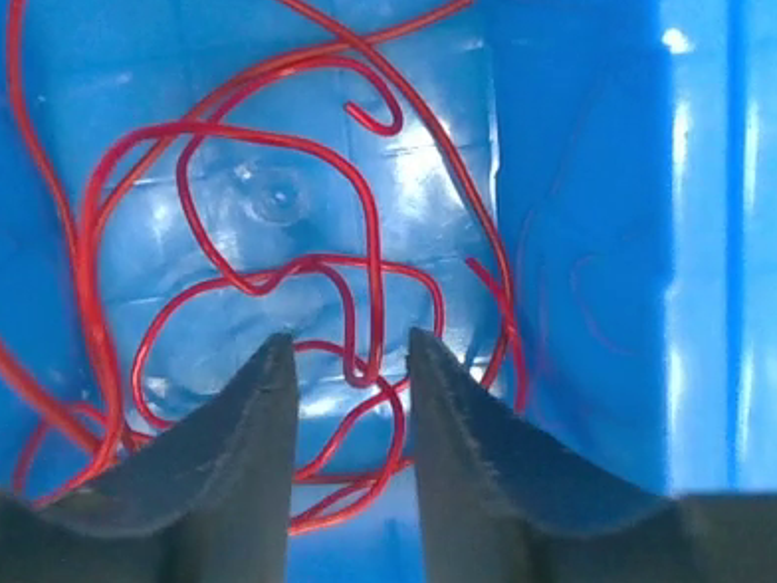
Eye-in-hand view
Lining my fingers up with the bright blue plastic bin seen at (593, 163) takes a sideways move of 5 cm right.
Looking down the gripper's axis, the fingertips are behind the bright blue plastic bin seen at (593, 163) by 2 cm.
